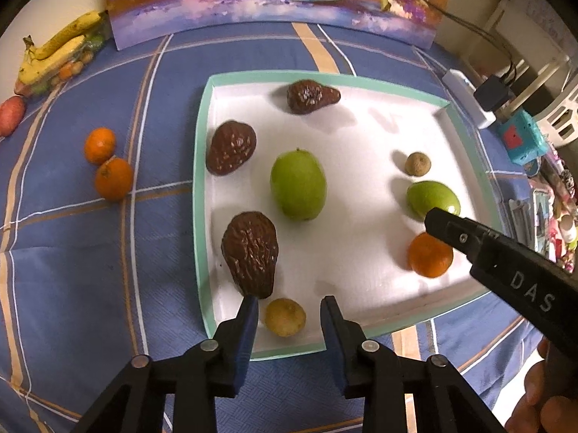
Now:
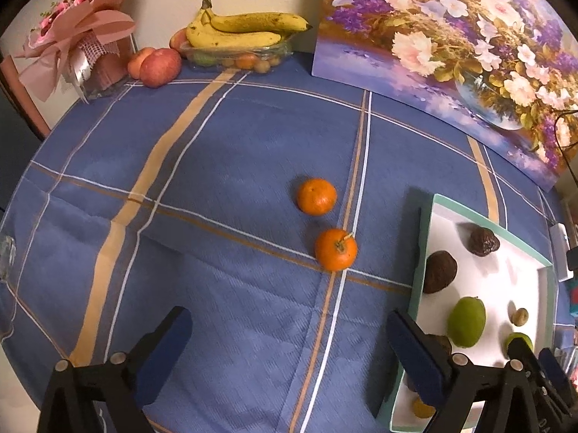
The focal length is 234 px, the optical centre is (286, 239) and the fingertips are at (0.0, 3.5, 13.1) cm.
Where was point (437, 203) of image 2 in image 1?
[221, 85]
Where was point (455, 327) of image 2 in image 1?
[279, 199]
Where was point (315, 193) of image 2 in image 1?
[91, 142]
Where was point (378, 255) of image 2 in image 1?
[165, 165]
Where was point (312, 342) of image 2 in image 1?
[121, 277]
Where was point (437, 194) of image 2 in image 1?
[215, 75]
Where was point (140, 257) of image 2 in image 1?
[16, 268]
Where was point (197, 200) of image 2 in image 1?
[35, 202]
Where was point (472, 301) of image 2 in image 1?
[288, 157]
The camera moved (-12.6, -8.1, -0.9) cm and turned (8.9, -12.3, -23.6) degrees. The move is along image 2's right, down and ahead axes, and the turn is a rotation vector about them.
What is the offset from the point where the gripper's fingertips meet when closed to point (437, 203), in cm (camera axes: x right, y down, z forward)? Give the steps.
Match in image 1: (221, 85)
Lens distortion: too large to triangulate
Depth ~ 21.5 cm
Right of the camera ~ 16.5 cm
Down from the camera ~ -3.9 cm
From the fingertips = (right, down, depth) - fingertips = (16.5, -3.9, 21.5) - (0.0, 3.5, 13.1) = (16.5, -7.4, 8.4) cm
Between the fingers? no
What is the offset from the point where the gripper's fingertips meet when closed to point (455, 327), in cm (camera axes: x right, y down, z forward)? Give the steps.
Match in image 1: (279, 199)
Lens distortion: too large to triangulate
Depth ~ 16.6 cm
Right of the camera ~ 15.8 cm
Down from the camera ~ 8.3 cm
From the fingertips = (right, down, depth) - fingertips = (15.8, 8.3, 16.6) - (0.0, 3.5, 13.1) = (15.8, 4.8, 3.5) cm
Between the fingers? no
